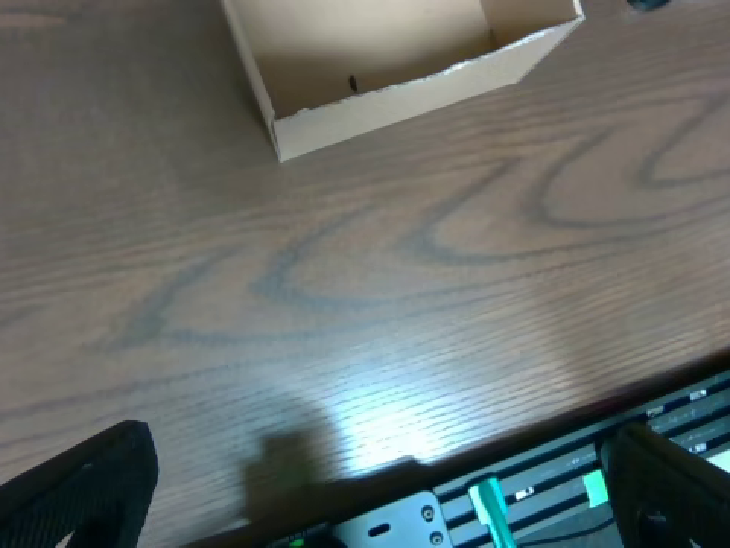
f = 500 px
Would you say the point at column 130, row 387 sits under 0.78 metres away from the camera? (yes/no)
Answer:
Yes.
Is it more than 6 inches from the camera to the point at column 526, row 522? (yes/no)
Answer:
Yes.
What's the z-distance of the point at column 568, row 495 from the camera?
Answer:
360 millimetres.
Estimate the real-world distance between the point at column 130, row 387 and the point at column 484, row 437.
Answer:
259 millimetres.
